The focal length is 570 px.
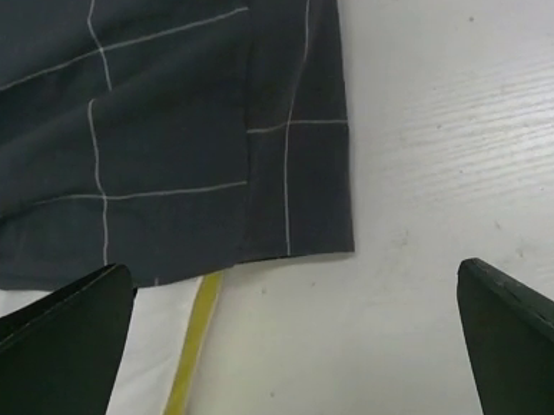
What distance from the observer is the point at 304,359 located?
1.116 feet

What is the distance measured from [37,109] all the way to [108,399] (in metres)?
0.25

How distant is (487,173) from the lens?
0.30 metres

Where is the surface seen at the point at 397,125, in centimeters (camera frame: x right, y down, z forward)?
(7.0, -4.8, 32.6)

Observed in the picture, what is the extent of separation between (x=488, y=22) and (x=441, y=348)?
185mm

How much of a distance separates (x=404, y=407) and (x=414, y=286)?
0.223 feet

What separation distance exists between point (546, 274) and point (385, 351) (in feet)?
0.32

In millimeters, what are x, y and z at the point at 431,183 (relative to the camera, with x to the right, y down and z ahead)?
(88, -13, 317)

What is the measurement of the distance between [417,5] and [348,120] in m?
0.08

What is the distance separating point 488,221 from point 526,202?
0.02 meters

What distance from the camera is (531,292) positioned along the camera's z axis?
0.363 ft

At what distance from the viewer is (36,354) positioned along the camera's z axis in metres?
0.10

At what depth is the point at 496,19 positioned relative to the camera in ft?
1.01

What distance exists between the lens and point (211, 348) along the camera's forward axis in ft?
1.20

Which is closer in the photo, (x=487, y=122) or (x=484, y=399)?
(x=484, y=399)

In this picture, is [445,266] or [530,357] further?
[445,266]

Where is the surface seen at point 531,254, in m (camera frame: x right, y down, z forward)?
(0.136, 0.025, 0.294)

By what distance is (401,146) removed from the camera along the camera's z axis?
324mm

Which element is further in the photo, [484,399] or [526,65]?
[526,65]

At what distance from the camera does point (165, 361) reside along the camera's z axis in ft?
1.15

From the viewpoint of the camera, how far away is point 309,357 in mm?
339
